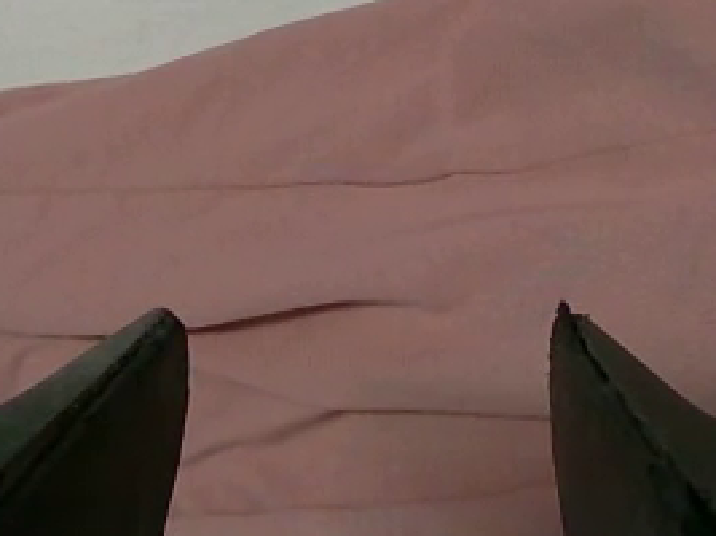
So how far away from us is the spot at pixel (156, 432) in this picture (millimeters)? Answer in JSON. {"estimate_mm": 132}
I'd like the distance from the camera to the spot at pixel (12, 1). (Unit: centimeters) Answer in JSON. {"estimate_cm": 33.2}
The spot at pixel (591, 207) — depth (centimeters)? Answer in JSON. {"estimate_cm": 23.0}
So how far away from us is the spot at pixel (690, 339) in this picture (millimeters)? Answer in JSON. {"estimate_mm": 216}
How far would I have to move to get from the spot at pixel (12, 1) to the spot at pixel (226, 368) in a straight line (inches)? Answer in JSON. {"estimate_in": 5.7}
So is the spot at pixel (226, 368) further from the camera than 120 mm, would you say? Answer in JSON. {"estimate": true}
